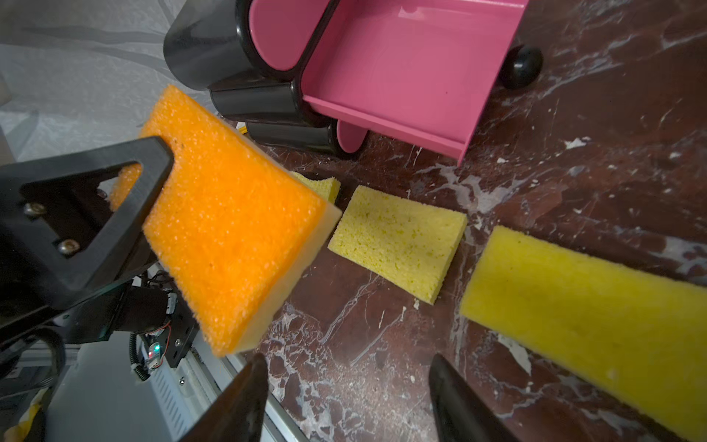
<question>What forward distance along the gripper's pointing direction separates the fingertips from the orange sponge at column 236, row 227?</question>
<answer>0.029 m in the pointing direction.</answer>
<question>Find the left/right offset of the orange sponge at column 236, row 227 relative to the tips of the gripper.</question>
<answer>Approximately 0.046 m left.</answer>
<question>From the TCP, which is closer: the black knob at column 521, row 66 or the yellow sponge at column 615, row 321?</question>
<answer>Closer one's the yellow sponge.</answer>
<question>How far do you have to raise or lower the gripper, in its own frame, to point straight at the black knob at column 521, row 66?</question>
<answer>The TCP, moving up or down in the gripper frame to center on the black knob at column 521, row 66, needs to go 0.103 m up.</answer>
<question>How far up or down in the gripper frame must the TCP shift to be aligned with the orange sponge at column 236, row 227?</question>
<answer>A correction of 0.040 m up.</answer>
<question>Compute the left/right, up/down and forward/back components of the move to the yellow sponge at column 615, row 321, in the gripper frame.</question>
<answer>Shift 0.153 m right, 0.022 m down and 0.042 m forward.</answer>
